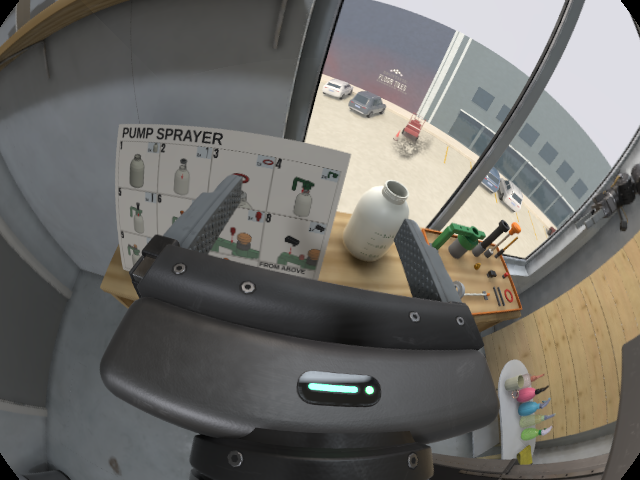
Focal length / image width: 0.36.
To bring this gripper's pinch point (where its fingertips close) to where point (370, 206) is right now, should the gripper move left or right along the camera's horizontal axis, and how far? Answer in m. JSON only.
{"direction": "right", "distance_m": 0.099}

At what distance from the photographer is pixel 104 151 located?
1.358 feet

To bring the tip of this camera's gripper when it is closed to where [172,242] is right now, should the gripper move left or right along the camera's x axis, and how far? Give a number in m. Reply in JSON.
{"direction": "left", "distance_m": 0.057}

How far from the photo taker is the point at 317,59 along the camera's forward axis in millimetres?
384

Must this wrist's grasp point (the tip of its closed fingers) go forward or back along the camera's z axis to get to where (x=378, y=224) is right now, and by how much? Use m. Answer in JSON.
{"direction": "forward", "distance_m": 0.302}

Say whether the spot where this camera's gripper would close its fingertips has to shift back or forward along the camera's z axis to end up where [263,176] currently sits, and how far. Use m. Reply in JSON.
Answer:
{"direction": "forward", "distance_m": 0.184}

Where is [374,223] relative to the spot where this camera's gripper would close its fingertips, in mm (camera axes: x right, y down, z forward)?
(107, -13, 305)

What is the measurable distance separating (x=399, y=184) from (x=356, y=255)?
0.192 metres

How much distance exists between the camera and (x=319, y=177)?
1.127 ft

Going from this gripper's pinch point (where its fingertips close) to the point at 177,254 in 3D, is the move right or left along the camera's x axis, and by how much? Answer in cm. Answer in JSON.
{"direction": "left", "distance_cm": 4.5}

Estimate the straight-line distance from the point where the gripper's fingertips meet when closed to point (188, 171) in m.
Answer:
0.286

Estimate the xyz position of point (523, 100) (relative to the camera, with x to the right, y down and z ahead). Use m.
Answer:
(0.569, -0.390, 0.383)

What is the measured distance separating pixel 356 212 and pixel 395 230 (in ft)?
0.304

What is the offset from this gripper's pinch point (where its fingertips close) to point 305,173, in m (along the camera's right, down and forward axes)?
(-0.024, -0.080, 0.188)

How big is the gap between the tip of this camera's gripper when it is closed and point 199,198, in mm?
78

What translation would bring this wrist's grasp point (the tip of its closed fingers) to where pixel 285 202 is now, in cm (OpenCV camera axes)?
(-5.6, -3.8, 20.3)

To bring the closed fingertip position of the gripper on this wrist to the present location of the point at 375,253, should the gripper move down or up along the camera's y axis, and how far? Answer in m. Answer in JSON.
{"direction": "down", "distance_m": 0.051}

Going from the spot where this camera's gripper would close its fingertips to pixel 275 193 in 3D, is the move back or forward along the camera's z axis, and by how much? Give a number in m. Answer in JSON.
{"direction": "forward", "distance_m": 0.196}

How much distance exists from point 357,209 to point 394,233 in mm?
94

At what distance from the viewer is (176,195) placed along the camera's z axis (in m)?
0.332
